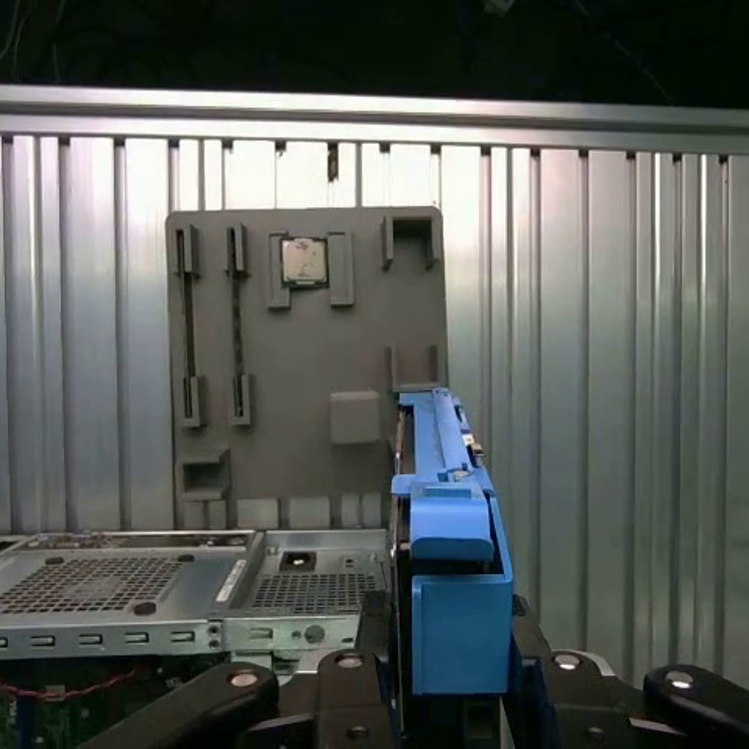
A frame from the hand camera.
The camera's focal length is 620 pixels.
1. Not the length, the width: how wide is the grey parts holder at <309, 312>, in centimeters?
Approximately 19.9 centimeters.
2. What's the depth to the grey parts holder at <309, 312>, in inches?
Approximately 18.1 inches.
